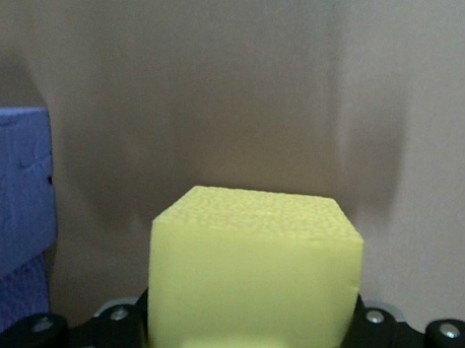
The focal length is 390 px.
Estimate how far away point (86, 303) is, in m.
0.184
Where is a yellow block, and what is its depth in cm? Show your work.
Position in the image: (255, 279)
Endpoints: (149, 282), (358, 290)
Span in pixels = sqrt((358 - 149)^2 + (290 - 282)^2) = 209 px
Real span: about 5.9 cm
Distance = focal length * real span / span in pixels = 390 * 5.9 / 209 = 11.0 cm
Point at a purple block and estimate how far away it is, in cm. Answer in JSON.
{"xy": [18, 295], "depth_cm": 16.2}
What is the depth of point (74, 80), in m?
0.165
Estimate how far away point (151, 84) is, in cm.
16.4
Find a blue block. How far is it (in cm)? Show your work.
Position in the image: (5, 209)
Endpoints: (5, 109), (5, 276)
Span in pixels = 276 - 109 = 167 px
Real span: about 6.2 cm
Distance = focal length * real span / span in pixels = 390 * 6.2 / 167 = 14.5 cm
